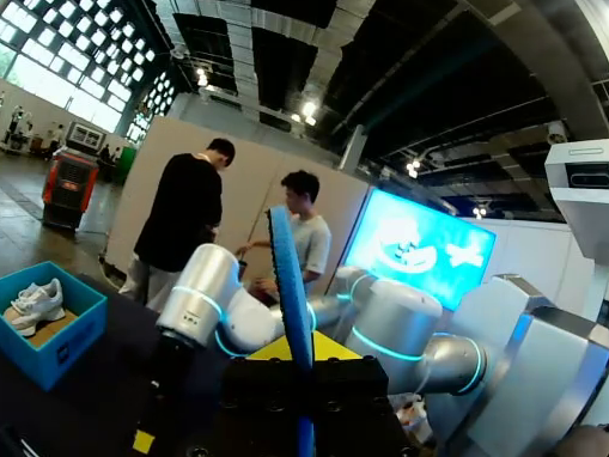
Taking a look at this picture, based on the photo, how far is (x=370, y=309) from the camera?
0.34 m

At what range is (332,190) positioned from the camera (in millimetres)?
2197

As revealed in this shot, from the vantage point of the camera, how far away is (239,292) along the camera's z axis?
44.4cm

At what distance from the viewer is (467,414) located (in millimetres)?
320

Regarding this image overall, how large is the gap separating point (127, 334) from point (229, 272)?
2.002 feet

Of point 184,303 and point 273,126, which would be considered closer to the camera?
point 184,303

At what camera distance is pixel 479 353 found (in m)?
0.36

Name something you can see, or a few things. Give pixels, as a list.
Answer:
- insole [287, 303]

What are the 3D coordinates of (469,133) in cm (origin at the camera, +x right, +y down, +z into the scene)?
(349.2, -205.0, 427.0)

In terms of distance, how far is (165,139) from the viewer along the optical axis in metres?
2.20

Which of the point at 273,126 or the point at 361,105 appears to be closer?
the point at 361,105

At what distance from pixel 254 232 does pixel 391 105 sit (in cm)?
421.1

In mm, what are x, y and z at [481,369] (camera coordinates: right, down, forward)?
(344, 270, 345)

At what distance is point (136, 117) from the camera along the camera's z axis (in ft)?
18.31

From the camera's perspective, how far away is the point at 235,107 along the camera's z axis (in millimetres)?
7064

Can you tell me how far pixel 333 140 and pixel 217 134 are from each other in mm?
5460

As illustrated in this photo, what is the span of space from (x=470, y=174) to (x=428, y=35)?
422.7 cm

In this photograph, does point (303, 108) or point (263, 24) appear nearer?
point (263, 24)
